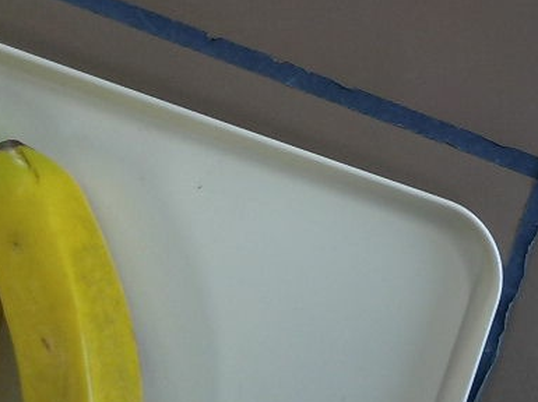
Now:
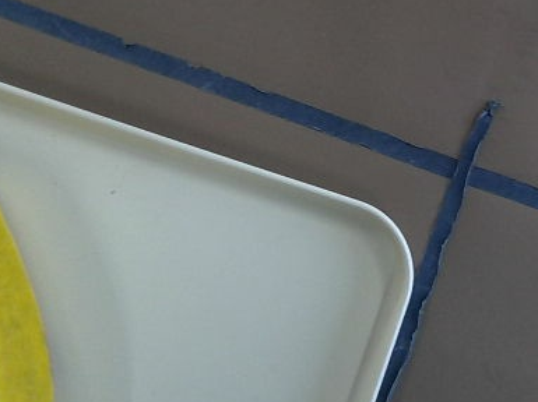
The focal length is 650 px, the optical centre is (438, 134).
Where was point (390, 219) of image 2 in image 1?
[479, 220]
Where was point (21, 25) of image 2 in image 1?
[108, 19]
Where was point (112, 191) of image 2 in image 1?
[198, 187]
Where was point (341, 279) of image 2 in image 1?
[427, 280]
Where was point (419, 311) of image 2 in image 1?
[506, 314]
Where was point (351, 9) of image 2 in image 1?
[436, 4]
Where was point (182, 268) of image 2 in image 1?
[268, 266]
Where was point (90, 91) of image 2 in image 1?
[176, 85]
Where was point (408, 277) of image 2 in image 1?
[497, 278]
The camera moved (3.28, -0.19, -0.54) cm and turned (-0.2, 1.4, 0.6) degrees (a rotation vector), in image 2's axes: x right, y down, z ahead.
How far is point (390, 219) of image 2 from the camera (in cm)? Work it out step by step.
In image 1: (479, 220)
Lens distortion: small
With the camera's turn undone = (479, 220) rotated by (0.2, -1.4, -0.6) degrees = (464, 217)
Parallax in x = 464 - 390 = 74 px
Pixels from centre = 464 - 438 = 26 px
Depth = (focal length * move right - pixels from centre * move ahead) / parallax = (650 * 3.28 - 26 * (-0.54)) / 74 = (2132 - (-14.04)) / 74 = 2146.04 / 74 = 29.0 cm
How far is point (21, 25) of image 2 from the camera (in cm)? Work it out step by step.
In image 1: (108, 19)
Lens distortion: small
With the camera's turn undone = (108, 19) rotated by (0.2, -1.4, -0.6) degrees = (86, 19)
Parallax in x = 86 - 21 = 65 px
Pixels from centre = 86 - 438 = -352 px
Depth = (focal length * move right - pixels from centre * move ahead) / parallax = (650 * 3.28 - (-352) * (-0.54)) / 65 = (2132 - 190.08) / 65 = 1941.92 / 65 = 29.9 cm
